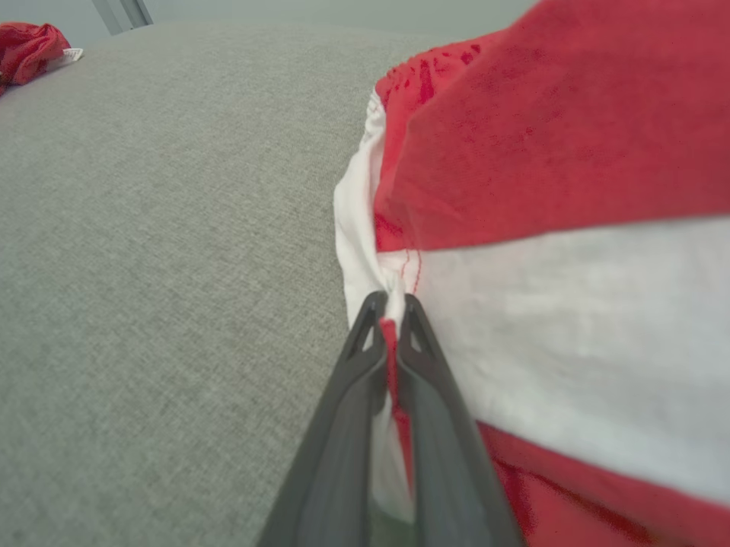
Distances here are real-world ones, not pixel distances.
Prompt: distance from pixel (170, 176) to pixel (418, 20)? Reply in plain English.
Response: In the real scene, pixel (170, 176) and pixel (418, 20) are separated by 533 millimetres, point to point.

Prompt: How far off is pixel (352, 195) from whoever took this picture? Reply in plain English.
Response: The z-distance from the camera to pixel (352, 195) is 130 millimetres.

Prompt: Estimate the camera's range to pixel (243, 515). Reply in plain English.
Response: In camera coordinates, pixel (243, 515) has a depth of 86 millimetres.

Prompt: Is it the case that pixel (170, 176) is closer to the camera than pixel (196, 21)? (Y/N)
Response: Y.

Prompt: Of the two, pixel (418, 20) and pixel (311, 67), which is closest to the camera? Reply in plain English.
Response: Between pixel (418, 20) and pixel (311, 67), the one more in the foreground is pixel (311, 67).

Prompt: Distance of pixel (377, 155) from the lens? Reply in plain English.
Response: Measured from the camera, pixel (377, 155) is 135 millimetres away.

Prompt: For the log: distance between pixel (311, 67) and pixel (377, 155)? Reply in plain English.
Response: Measured in 3D, the distance from pixel (311, 67) to pixel (377, 155) is 150 millimetres.

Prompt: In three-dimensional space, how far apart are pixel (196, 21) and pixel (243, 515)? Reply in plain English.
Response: The straight-line distance between pixel (196, 21) and pixel (243, 515) is 462 millimetres.

